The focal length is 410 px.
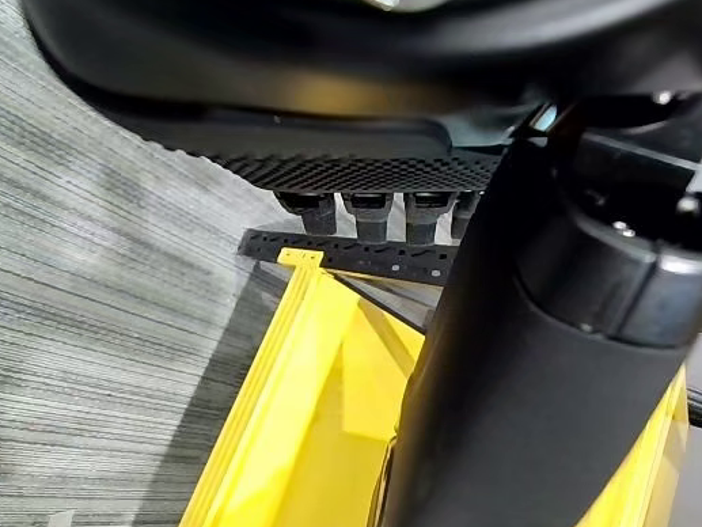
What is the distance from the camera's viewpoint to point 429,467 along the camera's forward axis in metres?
0.071

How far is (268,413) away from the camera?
50.3 centimetres

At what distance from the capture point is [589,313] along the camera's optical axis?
5.1 cm

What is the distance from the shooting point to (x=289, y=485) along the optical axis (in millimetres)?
539

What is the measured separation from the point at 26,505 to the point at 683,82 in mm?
746

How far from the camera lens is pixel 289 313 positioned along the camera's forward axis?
531mm

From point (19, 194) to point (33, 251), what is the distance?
0.216ft

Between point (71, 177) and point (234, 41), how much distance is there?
0.591 m

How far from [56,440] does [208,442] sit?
203mm

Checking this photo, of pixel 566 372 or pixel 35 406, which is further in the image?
pixel 35 406

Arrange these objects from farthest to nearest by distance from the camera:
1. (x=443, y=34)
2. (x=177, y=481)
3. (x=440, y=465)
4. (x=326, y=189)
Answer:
1. (x=177, y=481)
2. (x=326, y=189)
3. (x=440, y=465)
4. (x=443, y=34)

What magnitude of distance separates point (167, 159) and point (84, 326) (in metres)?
0.242

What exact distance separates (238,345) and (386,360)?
9.93 inches

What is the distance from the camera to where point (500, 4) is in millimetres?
42

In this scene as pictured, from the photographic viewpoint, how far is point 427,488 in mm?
73

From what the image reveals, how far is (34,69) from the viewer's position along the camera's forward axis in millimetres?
510

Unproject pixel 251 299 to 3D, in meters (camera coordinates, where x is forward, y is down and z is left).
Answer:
(0.711, 0.064, 0.163)

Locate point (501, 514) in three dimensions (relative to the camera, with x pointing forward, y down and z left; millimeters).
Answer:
(70, 45, -27)

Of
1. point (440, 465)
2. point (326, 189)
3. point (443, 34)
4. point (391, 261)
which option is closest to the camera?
point (443, 34)

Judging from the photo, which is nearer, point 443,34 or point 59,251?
point 443,34

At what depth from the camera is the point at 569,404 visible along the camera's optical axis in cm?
5.7

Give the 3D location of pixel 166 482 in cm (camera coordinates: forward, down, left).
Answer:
(65.7, 33.7, 27.9)

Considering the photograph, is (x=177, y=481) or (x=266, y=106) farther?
(x=177, y=481)
